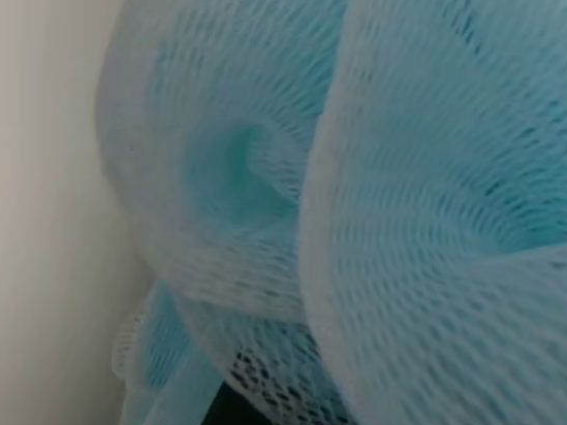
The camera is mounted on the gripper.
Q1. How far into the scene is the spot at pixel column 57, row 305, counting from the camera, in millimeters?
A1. 193 mm

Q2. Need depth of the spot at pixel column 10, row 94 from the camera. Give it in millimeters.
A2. 196 mm

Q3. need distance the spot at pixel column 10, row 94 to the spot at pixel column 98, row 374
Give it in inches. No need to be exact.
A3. 3 in

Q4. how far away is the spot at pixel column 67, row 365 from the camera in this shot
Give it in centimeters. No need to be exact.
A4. 19 cm

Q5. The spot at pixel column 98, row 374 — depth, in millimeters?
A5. 192 mm

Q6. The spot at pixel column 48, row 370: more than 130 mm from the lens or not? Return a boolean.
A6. true

